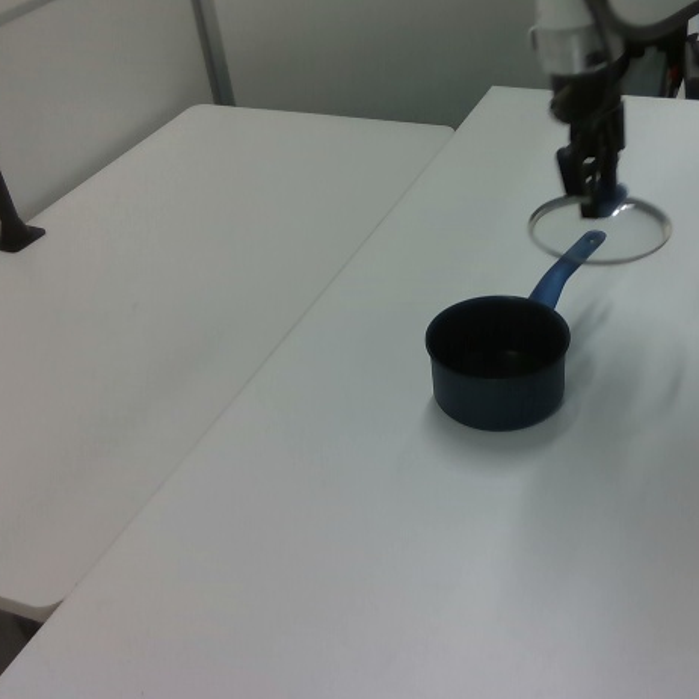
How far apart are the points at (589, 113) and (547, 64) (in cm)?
7.0
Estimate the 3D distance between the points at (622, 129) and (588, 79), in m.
0.127
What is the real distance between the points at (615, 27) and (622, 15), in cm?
2.5
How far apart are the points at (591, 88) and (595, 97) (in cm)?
1.2
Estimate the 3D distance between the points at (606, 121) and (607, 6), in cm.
21.7
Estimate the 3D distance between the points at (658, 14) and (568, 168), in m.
0.225
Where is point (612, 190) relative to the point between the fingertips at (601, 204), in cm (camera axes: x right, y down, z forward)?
1.6, -1.9, 1.5
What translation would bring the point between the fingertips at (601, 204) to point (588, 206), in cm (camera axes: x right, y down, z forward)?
-2.3, 0.7, -4.0
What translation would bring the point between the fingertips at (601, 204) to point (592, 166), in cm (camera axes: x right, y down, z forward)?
-2.2, -3.3, -6.3
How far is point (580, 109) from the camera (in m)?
0.995
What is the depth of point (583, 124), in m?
1.004
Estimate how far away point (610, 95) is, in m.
0.991
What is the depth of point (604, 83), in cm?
98.0
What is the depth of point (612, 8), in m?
0.833
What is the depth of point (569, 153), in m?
1.000
